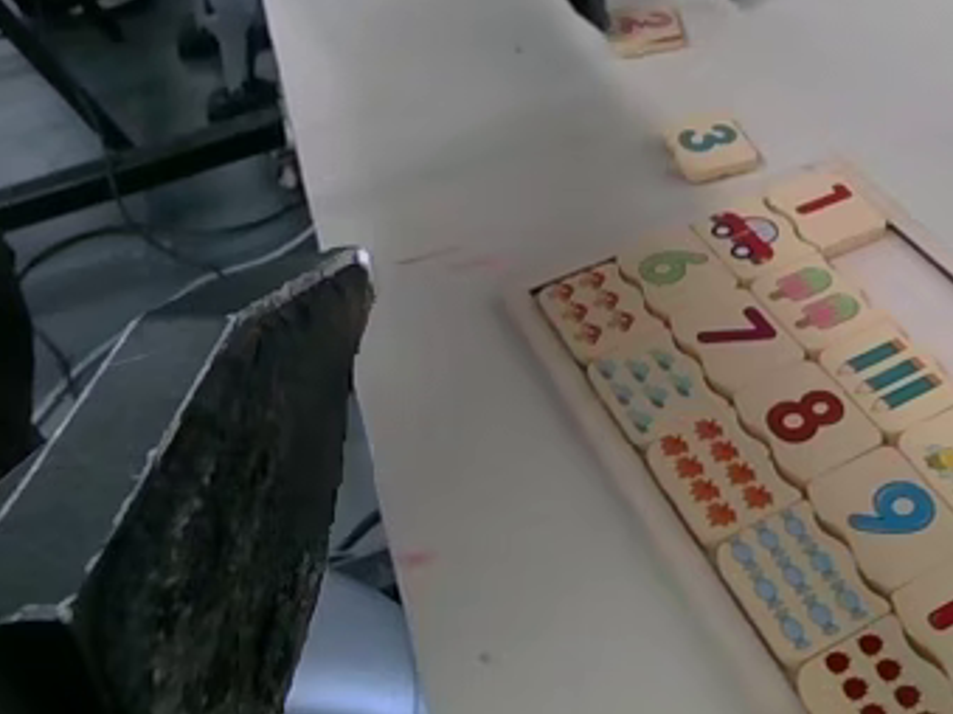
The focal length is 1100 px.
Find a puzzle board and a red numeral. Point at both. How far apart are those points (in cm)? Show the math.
Puzzle board: at (945, 563), depth ≈ 25.2 cm
Red numeral: at (802, 417), depth ≈ 29.0 cm
Offset across the image ≈ 3.9 cm
Depth offset = 29.0 - 25.2 = 3.8 cm
Distance = √(offset across the image² + depth offset²) = √(3.9² + 3.8²) = 5.4 cm
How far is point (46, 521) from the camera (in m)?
0.06
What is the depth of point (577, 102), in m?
0.44
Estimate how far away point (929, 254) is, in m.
0.34
